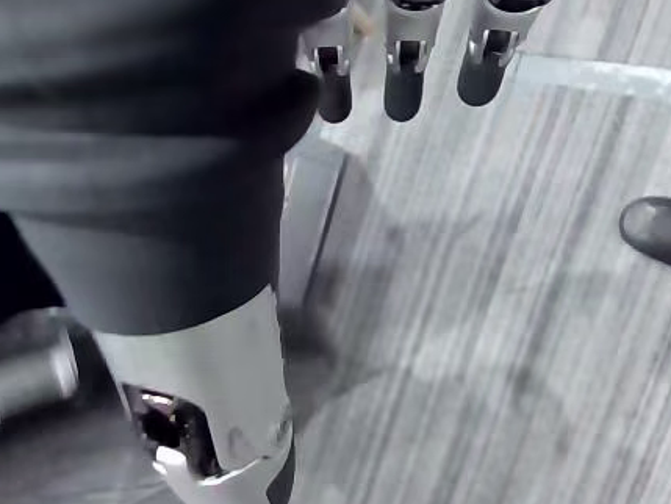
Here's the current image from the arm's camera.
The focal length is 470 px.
<question>From where the camera stands, is the point at (613,172) or the point at (152,307) closer?</question>
<answer>The point at (152,307), I think.</answer>
<question>The point at (613,172) to the point at (430,382), how far? Round it.</question>
<answer>34 centimetres or so.</answer>
<question>For this photo, is the point at (238,487) or the point at (587,450) closer to the camera?</question>
<answer>I'd say the point at (238,487).</answer>
<question>Out of the point at (390,8) and the point at (430,382), which one is the farther away?</question>
<answer>Looks like the point at (430,382).</answer>
<question>So how far away from us is the point at (581,174) in this picture? Round it.</question>
<answer>Around 54 centimetres.</answer>
<question>How distant is the point at (587,450) from the point at (152,307)? Round it.</question>
<answer>I'd say 60 centimetres.</answer>
<question>Estimate, in the real 3D scene, the distance from the point at (581,174) to the point at (238,487). Round it.</question>
<answer>Approximately 57 centimetres.</answer>
